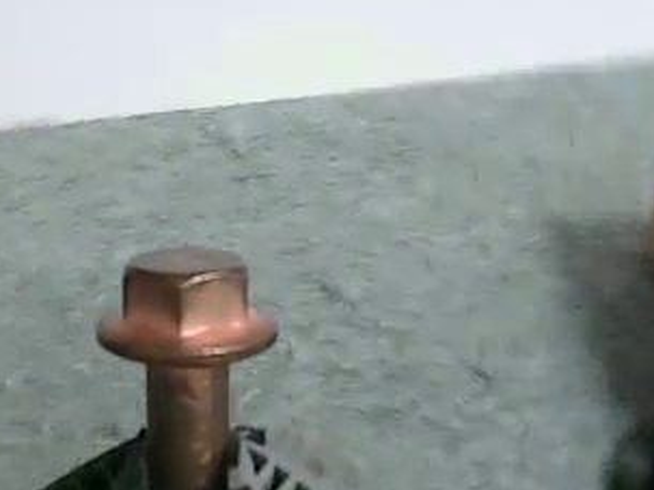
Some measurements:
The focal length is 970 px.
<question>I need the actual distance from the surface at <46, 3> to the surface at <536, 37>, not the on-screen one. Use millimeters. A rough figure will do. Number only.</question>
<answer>245</answer>
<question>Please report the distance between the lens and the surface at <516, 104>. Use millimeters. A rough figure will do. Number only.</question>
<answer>524</answer>
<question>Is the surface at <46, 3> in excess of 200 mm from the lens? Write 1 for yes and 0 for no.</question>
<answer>1</answer>
